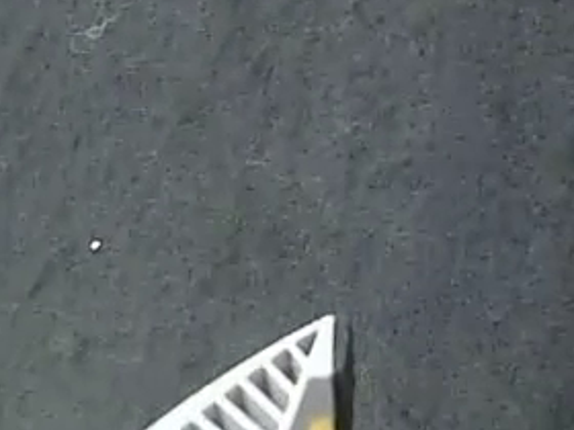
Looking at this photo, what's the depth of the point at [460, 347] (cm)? 17.2 centimetres.
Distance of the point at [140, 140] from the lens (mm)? 207 millimetres.
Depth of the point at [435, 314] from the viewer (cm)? 17.5 centimetres.
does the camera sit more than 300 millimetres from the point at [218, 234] No.
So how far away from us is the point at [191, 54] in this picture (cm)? 20.6 centimetres.
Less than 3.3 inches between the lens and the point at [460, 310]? No.
